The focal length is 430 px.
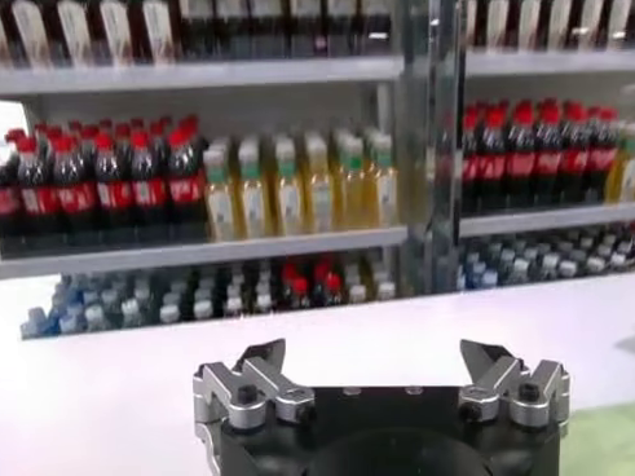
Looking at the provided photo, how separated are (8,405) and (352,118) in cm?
105.2

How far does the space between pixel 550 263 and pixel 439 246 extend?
0.363m

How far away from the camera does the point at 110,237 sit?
925mm

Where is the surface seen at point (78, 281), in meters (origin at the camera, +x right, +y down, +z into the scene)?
(-0.607, 0.111, 1.125)

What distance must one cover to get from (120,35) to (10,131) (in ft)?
1.189

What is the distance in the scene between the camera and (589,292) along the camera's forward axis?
0.475m

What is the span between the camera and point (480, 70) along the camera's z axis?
879 millimetres

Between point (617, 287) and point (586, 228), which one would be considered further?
point (586, 228)

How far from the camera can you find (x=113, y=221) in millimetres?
913

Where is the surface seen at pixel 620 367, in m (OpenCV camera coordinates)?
(0.265, 0.114, 0.351)

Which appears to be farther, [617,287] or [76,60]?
[76,60]

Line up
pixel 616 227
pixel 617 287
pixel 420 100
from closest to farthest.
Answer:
pixel 617 287 < pixel 420 100 < pixel 616 227

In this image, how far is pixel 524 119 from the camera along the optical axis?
0.947 meters

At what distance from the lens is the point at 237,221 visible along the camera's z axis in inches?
36.85

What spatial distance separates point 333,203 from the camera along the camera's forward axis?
0.943 m

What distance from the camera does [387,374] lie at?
37.1cm

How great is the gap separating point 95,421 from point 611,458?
37.9 cm

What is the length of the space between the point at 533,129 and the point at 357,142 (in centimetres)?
42.7

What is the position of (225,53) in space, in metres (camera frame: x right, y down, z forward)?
(-0.183, -0.369, 0.875)

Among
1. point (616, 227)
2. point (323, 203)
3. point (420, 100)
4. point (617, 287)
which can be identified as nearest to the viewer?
point (617, 287)

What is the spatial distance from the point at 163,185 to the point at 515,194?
2.594 ft

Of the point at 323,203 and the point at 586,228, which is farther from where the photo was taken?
the point at 586,228

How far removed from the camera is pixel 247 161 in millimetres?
907
